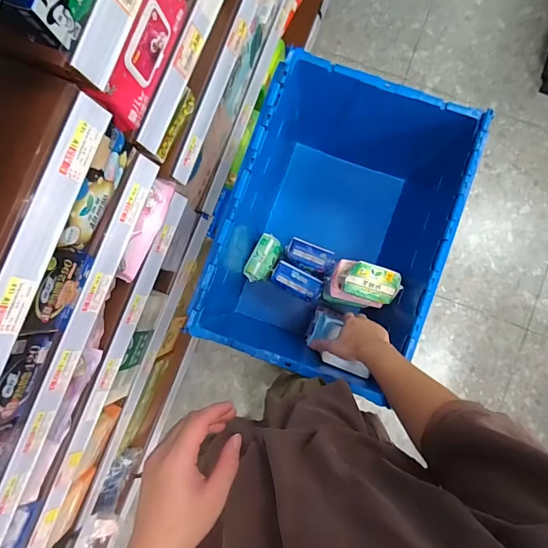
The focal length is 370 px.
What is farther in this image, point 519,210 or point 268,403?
point 519,210

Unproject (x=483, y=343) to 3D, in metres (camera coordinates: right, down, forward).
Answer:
(0.906, 0.302, 1.604)

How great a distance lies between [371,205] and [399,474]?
845 millimetres

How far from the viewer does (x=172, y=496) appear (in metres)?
0.34

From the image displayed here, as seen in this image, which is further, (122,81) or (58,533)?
(58,533)

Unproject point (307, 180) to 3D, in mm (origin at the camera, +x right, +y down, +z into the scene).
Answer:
(101, -283, 1121)

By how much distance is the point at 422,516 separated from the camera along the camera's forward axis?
29.9cm

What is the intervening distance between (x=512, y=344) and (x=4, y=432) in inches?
70.42

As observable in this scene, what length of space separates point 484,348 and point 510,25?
1464 mm

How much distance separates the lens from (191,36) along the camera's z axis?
22.61 inches

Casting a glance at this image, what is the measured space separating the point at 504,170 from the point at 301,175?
41.74 inches

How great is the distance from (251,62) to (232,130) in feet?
0.62

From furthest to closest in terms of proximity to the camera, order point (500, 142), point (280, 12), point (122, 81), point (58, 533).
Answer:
point (500, 142) > point (280, 12) > point (58, 533) > point (122, 81)

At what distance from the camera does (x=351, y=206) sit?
1120 millimetres

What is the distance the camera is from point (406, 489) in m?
0.34

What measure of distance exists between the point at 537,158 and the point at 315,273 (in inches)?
53.54

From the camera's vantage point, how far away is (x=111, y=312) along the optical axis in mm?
764

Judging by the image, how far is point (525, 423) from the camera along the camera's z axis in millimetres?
1592

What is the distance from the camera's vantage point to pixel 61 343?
0.57 meters

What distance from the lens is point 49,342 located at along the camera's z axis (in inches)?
21.57

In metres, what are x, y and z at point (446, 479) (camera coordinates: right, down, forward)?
(0.188, 0.223, 0.404)

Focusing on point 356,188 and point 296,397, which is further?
point 356,188

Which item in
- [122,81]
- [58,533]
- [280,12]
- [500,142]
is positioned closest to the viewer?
[122,81]
